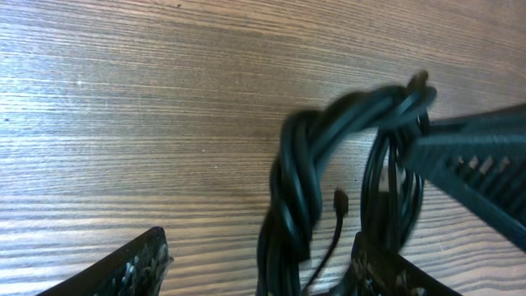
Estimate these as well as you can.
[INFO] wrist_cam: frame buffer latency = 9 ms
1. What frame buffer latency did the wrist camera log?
The logged frame buffer latency was 9 ms.
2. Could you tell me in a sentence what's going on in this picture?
A blurry, dark, looped and twisted object is seen close up over a brown wood-grain surface, with black gripper parts around the edges.
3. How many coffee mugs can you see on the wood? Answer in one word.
Zero
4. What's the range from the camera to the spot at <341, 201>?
23.5 cm
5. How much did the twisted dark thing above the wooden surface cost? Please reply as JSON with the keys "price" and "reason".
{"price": null, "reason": "The photo doesn't show what it cost."}
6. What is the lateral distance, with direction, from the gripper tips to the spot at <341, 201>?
6.9 cm to the right
